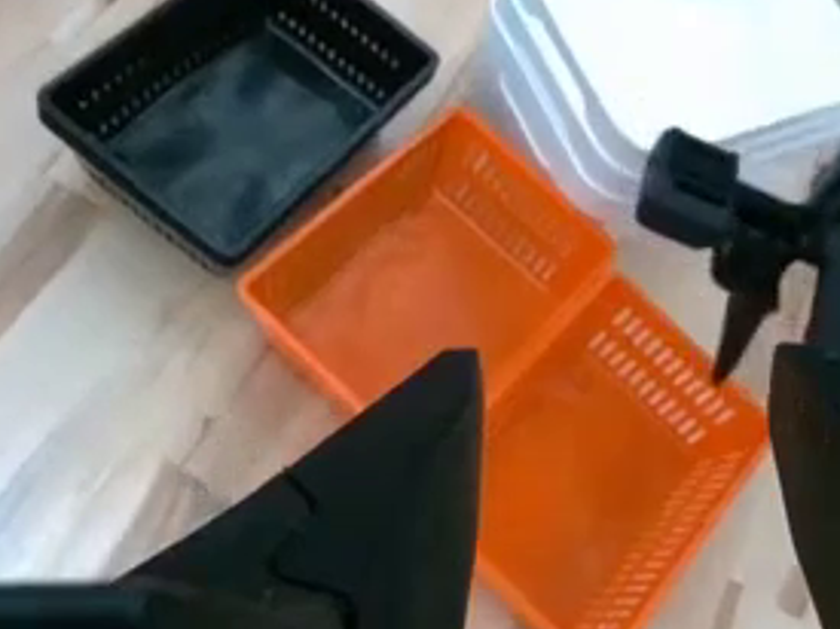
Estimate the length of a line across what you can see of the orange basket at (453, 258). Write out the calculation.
Real size ~ 23.4 cm
Edges: (349, 189), (685, 560)
Size in the image = sqrt((685 - 349)**2 + (560 - 189)**2) = 501 px
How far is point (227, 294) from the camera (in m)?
0.48
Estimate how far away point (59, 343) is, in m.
0.44
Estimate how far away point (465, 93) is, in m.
0.58
